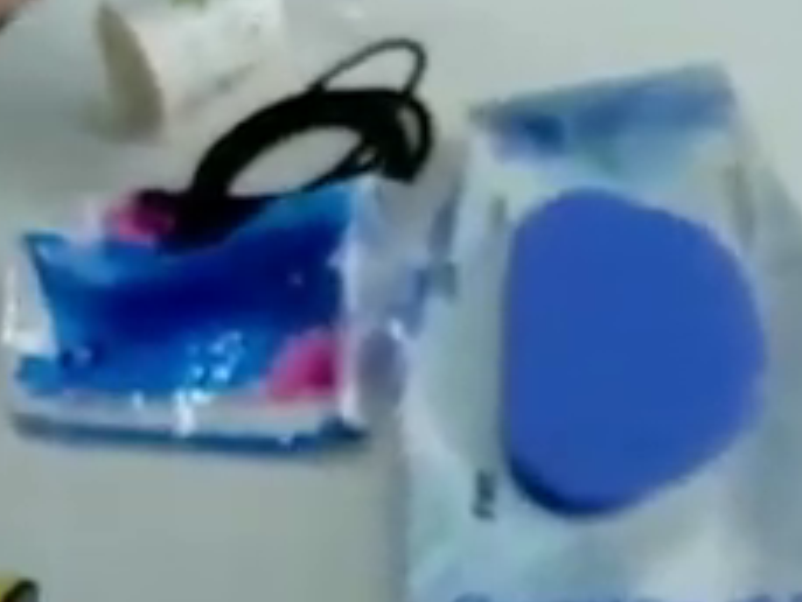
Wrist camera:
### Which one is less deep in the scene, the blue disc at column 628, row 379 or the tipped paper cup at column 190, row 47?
the blue disc

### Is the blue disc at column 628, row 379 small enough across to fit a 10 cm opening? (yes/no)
yes

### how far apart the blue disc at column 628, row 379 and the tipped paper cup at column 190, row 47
0.253 m

